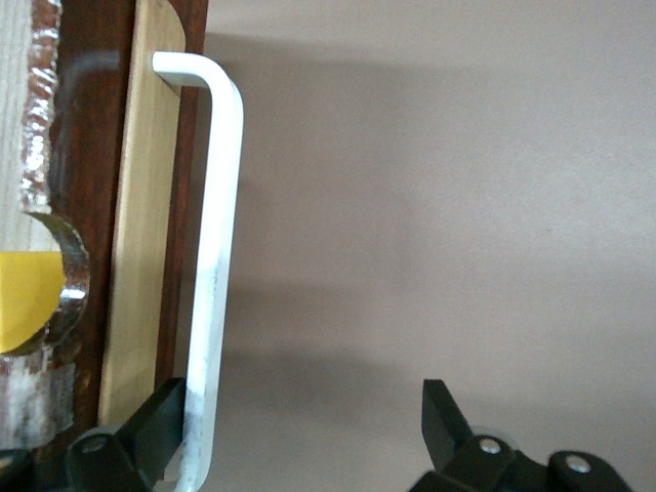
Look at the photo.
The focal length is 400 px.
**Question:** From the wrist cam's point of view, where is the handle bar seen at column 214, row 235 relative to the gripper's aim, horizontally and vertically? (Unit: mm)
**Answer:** It needs 29 millimetres to the left and 70 millimetres up.

